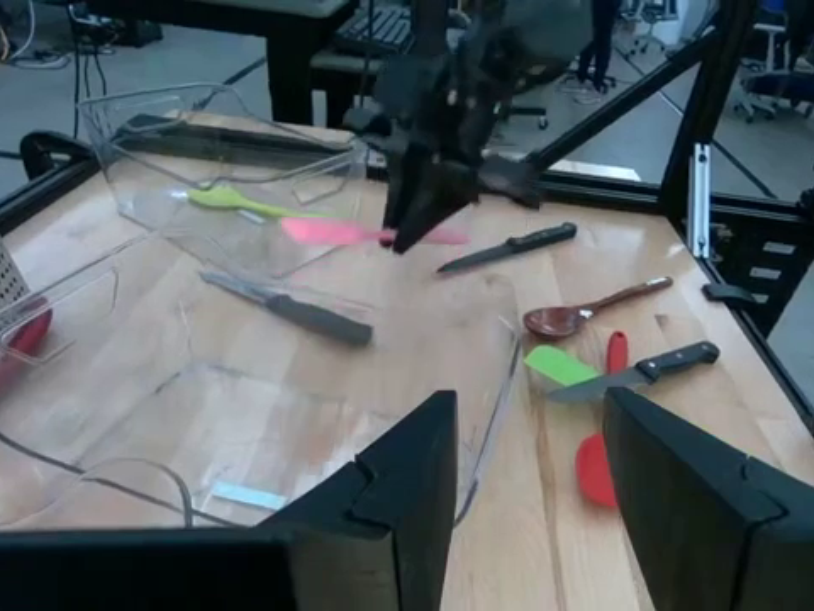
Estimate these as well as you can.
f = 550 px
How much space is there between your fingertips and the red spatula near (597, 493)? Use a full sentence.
From the end effector fingertips to the red spatula near (597, 493) it is 260 mm.
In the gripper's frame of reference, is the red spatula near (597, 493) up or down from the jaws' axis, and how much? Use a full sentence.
The TCP, moving up or down in the tool frame to center on the red spatula near (597, 493), needs to go 168 mm down.
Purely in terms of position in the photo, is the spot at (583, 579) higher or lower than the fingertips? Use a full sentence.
The spot at (583, 579) is lower in the photo.
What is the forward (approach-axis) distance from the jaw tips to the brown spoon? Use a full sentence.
Counting only the direction the gripper points, the brown spoon is ahead of the jaw tips by 360 mm.
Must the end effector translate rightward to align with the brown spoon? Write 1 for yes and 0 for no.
1
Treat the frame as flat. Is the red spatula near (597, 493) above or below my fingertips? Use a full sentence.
In the frame, the red spatula near (597, 493) is below the fingertips.
